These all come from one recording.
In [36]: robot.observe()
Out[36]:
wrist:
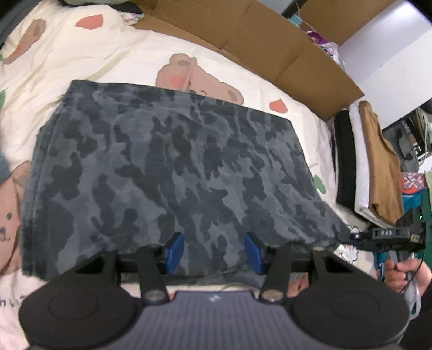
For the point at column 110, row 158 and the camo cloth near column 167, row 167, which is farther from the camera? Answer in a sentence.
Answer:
The camo cloth near column 167, row 167 is deeper.
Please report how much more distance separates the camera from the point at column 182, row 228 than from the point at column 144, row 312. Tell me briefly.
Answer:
Just about 7.7 inches.
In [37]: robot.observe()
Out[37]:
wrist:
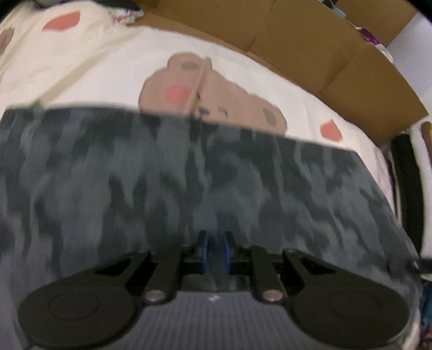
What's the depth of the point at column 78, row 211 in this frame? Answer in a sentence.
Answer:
Its depth is about 4.7 inches.
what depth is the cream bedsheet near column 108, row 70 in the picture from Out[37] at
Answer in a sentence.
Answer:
It's about 8.6 inches away.
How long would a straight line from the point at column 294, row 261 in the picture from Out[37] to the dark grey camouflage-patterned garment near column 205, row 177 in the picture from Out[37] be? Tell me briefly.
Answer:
4.2 inches or so.
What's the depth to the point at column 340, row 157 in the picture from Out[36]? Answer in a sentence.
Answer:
It's about 19.3 inches away.
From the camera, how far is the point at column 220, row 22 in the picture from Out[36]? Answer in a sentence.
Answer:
The point at column 220, row 22 in the picture from Out[36] sits about 16.1 inches away.
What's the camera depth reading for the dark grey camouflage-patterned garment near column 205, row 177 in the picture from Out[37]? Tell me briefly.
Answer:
6.7 inches.
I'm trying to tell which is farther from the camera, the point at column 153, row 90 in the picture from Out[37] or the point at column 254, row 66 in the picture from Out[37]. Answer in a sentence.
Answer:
The point at column 254, row 66 in the picture from Out[37] is further.
